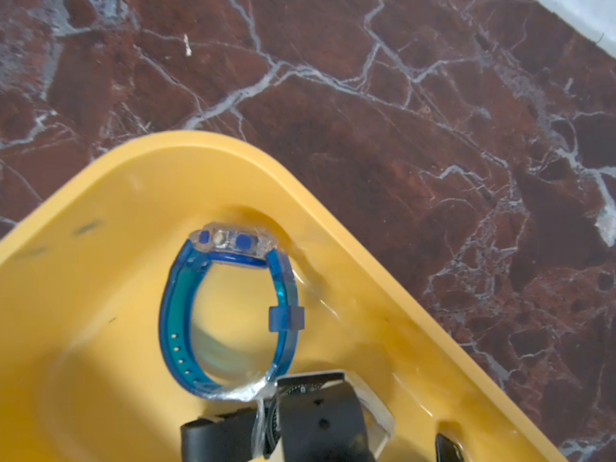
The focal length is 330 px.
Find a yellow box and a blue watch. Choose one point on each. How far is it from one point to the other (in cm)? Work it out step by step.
Yellow box: pixel (34, 406), depth ≈ 14.8 cm
Blue watch: pixel (221, 244), depth ≈ 14.2 cm
Difference in the image plane ≈ 11.0 cm
Depth difference = 14.8 - 14.2 = 0.6 cm
Total distance = sqrt(difference in the image plane^2 + depth difference^2) = sqrt(11.0^2 + 0.6^2) = 11.0 cm
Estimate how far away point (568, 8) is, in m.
0.230
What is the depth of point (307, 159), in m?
0.189
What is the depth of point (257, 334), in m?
0.172
